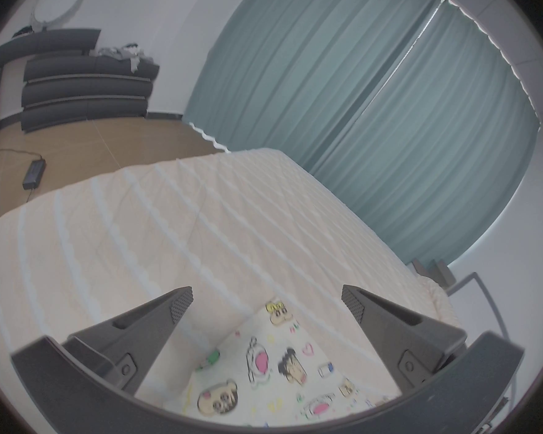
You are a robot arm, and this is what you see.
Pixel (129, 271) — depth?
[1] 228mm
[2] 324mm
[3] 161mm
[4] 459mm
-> 3
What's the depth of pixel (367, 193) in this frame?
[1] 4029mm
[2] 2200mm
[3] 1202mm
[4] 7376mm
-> 3
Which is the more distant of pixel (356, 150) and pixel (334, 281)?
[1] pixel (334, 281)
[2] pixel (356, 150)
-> 2
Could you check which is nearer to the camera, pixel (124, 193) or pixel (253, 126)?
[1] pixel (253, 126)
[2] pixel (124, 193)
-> 2
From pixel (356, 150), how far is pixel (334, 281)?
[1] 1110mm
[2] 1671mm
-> 1
